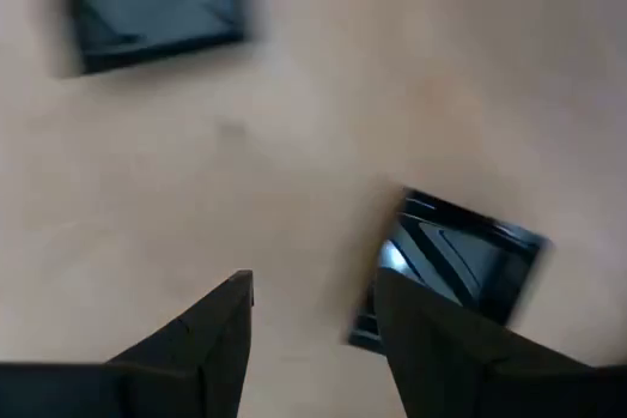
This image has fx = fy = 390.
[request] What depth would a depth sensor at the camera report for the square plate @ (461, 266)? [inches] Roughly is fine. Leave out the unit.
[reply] 6
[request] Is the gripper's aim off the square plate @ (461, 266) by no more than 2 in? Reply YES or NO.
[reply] NO
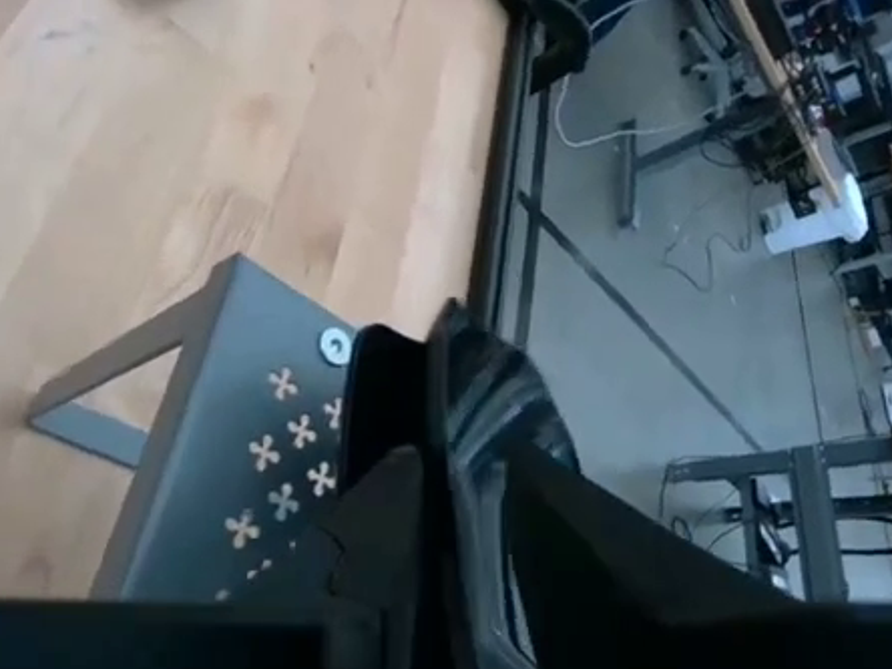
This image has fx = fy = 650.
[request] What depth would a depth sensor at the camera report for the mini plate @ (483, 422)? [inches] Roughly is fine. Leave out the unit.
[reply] 4
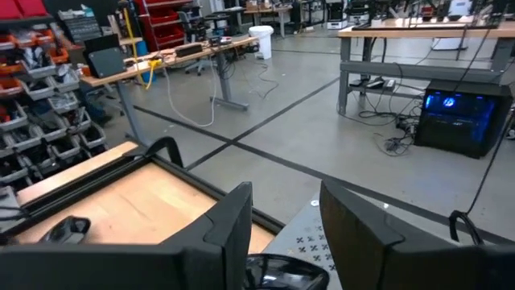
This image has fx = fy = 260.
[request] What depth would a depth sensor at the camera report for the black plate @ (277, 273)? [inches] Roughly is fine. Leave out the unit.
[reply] 8
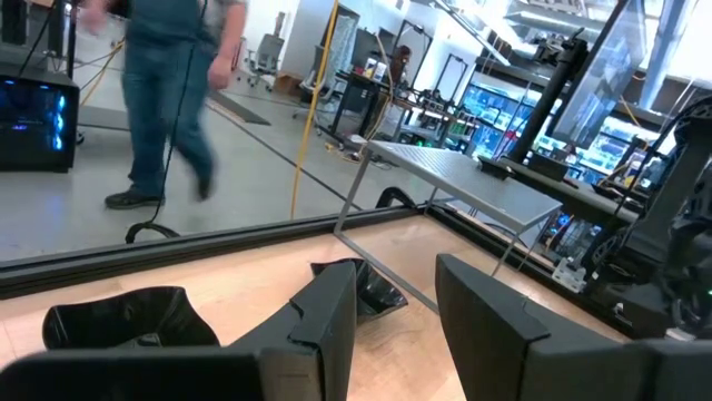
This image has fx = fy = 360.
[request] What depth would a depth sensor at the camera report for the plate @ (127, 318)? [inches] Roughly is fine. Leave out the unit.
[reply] 10
